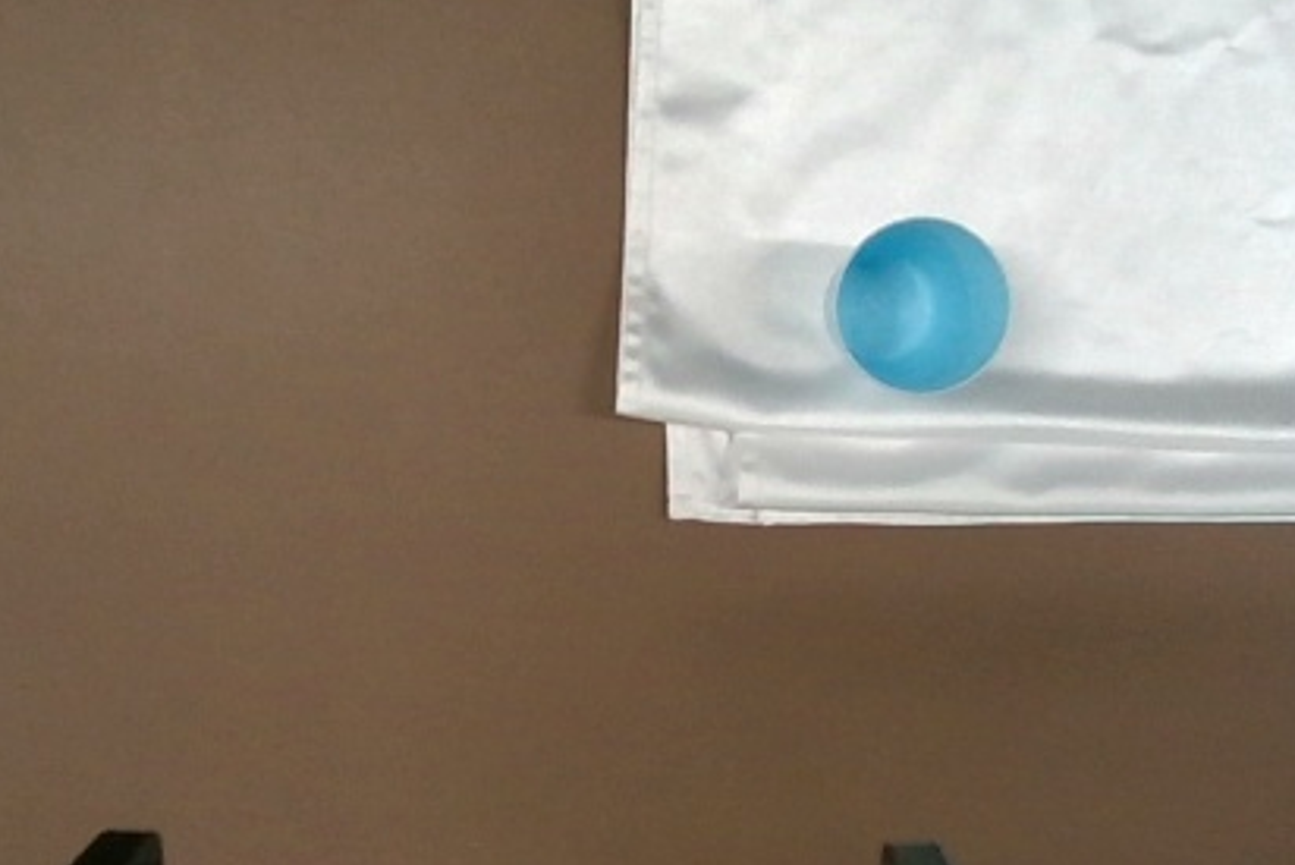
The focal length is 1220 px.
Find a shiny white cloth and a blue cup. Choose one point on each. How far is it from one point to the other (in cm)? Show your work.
Shiny white cloth: at (1230, 39), depth ≈ 58.6 cm
Blue cup: at (922, 297), depth ≈ 54.3 cm
Gap across the image ≈ 20.8 cm
Depth gap = 58.6 − 54.3 = 4.3 cm
Total distance = √(gap across the image² + depth gap²) = √(20.8² + 4.3²) = 21.2 cm
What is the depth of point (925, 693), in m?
0.621
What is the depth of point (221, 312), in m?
0.605
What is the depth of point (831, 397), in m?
0.598
